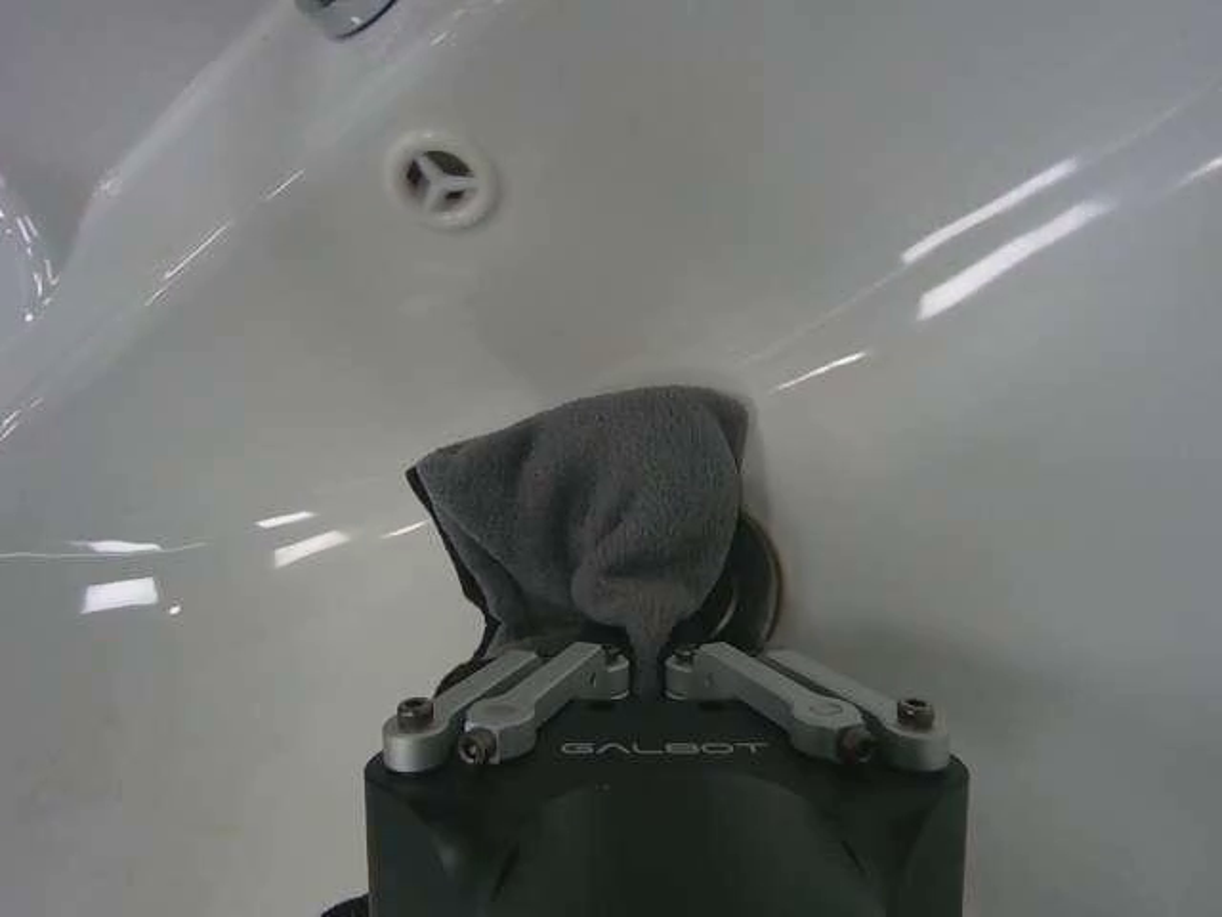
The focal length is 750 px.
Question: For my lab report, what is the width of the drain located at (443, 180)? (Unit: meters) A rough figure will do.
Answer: My estimate is 0.03 m.

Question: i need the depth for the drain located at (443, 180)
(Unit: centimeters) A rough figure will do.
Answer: That's 20 cm.

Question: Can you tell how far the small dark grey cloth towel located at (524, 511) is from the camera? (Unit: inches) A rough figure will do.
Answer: Its depth is about 8 in.

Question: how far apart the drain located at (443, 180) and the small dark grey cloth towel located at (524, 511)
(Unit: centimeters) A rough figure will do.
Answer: They're about 9 cm apart.

